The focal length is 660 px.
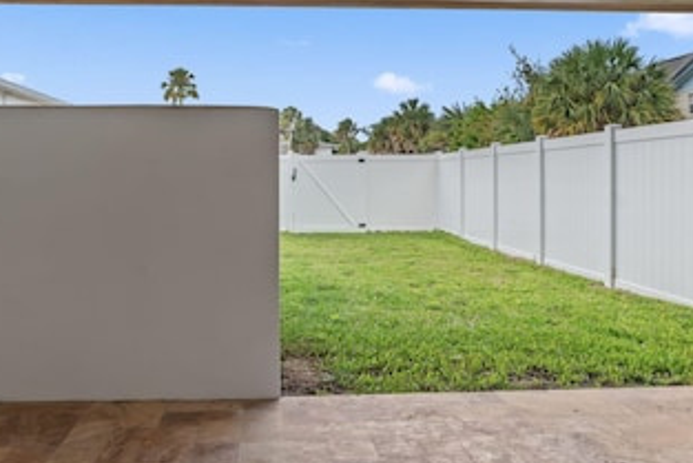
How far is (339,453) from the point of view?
3.11 metres

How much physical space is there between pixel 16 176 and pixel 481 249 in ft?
25.3

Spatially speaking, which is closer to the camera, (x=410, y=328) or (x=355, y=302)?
(x=410, y=328)

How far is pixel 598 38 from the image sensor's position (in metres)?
10.8

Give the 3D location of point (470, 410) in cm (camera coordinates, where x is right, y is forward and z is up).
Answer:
(66, 368, -96)

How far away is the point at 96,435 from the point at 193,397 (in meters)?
0.65

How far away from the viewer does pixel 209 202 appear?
3.73m

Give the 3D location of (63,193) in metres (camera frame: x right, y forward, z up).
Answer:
(-1.62, 3.63, 0.22)

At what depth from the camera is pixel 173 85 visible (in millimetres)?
5003

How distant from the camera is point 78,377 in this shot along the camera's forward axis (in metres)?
3.72

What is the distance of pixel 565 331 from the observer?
541 centimetres

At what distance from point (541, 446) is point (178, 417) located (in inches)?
71.5

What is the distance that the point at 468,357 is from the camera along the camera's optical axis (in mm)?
4705

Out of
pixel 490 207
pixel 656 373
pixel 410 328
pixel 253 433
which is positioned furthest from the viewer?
pixel 490 207

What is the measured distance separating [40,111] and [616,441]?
3.46 meters

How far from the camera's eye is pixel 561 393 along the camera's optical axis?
402cm

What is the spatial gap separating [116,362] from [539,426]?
2313mm

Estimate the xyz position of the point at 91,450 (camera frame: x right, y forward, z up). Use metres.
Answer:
(-1.18, 3.04, -1.01)

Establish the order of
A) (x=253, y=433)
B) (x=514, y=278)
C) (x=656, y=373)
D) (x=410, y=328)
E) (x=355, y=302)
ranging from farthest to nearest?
1. (x=514, y=278)
2. (x=355, y=302)
3. (x=410, y=328)
4. (x=656, y=373)
5. (x=253, y=433)

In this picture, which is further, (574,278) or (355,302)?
(574,278)

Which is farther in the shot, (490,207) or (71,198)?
(490,207)

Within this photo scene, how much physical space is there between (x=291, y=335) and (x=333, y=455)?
2208 millimetres

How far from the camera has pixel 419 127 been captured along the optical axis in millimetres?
21136
